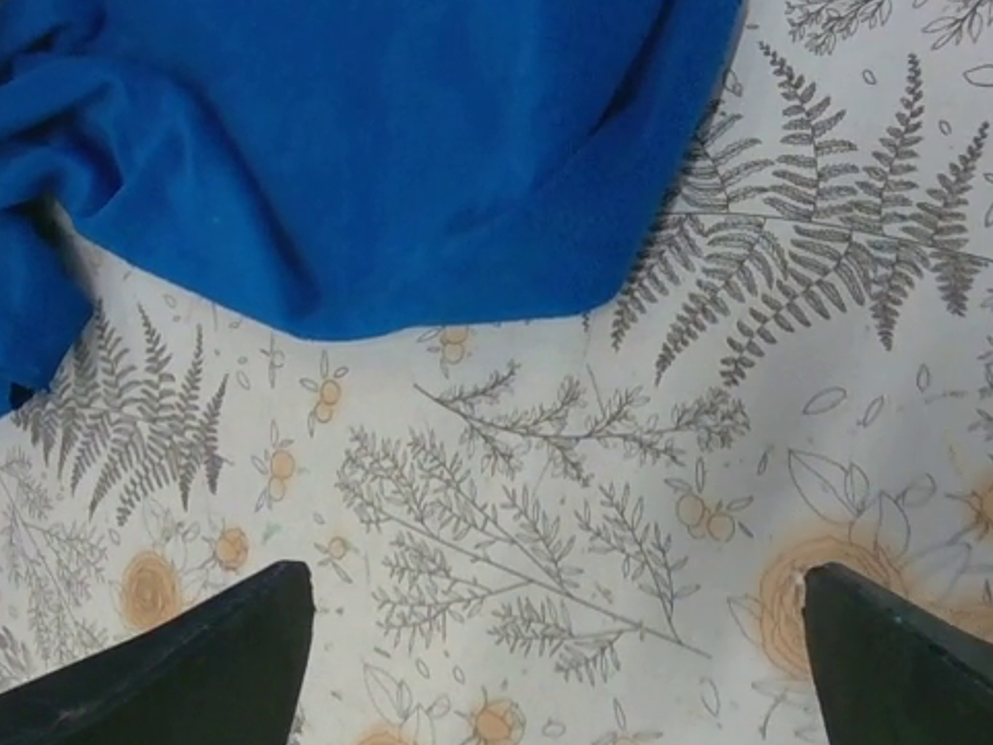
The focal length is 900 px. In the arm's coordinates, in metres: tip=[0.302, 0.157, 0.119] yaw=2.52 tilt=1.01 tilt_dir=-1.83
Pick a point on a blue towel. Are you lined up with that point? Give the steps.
Blue towel: at (368, 145)
Where the gripper would land if lowered straight down: (773, 543)
Offset right in the picture ≈ -0.144 m
Offset up in the picture ≈ 0.141 m
Picture right, in the arm's axes = (cos(yaw), sin(yaw)) = (cos(2.52), sin(2.52)) = (-0.813, 0.582)
Picture up, in the arm's axes = (-sin(yaw), cos(yaw)) = (-0.582, -0.813)
Move = offset right · picture right + offset up · picture up = -0.144 · (-0.813, 0.582) + 0.141 · (-0.582, -0.813) = (0.035, -0.198) m
New position = tip + move = (0.302, 0.157) + (0.035, -0.198) = (0.337, -0.041) m
Distance to move = √(0.035² + (-0.198)²) = 0.201 m
Lined up (within 0.02 m)? 0.201 ≥ 0.02, so no
